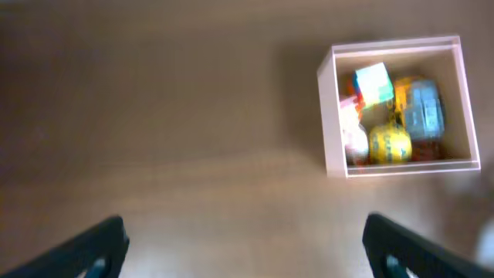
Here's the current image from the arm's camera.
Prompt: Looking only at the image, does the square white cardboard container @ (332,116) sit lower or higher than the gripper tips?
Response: The square white cardboard container @ (332,116) is higher in the image.

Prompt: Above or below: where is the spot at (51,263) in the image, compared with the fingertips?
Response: The spot at (51,263) appears below the fingertips in the image.

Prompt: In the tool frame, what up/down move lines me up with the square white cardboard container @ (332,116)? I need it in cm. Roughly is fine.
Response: It's 7 cm down.

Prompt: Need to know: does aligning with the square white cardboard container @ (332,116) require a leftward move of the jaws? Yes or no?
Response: No

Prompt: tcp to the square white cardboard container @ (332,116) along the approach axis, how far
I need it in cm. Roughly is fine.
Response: 31 cm ahead.

